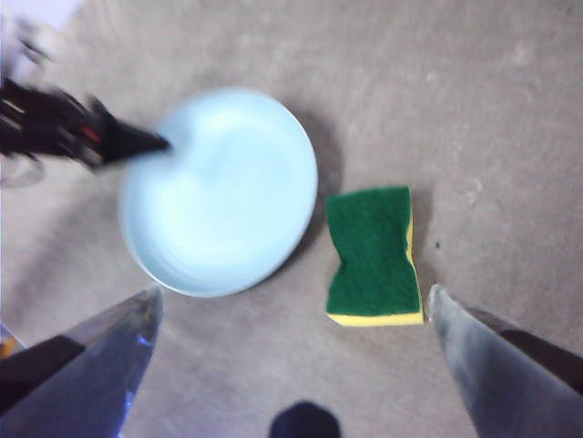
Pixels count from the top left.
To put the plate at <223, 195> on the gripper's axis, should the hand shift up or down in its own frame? down
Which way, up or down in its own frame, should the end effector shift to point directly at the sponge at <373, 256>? down
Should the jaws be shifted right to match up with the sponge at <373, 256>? yes
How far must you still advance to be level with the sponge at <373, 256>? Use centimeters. around 15.5 cm
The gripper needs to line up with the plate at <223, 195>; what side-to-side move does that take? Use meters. left 0.076 m
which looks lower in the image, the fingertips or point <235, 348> point <235, 348>
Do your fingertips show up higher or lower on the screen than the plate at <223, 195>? lower
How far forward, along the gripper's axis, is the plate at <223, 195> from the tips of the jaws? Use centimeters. around 28.2 cm
